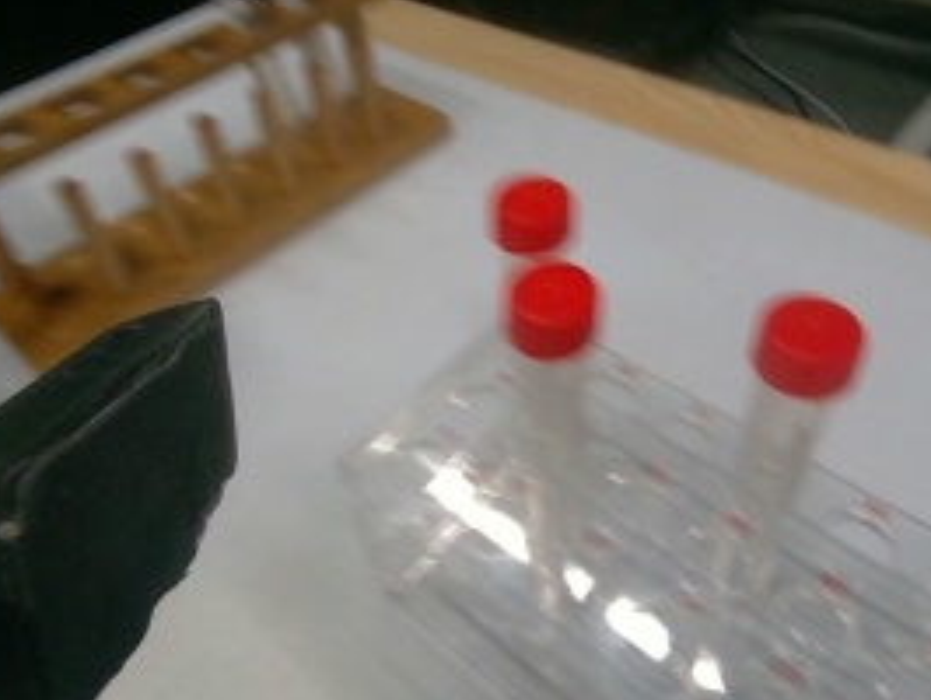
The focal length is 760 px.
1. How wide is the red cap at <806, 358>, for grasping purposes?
1.9 centimeters
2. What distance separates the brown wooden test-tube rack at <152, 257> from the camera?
34.6 centimeters
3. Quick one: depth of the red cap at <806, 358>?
14.5 centimeters
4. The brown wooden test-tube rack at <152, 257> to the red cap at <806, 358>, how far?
30.2 centimeters
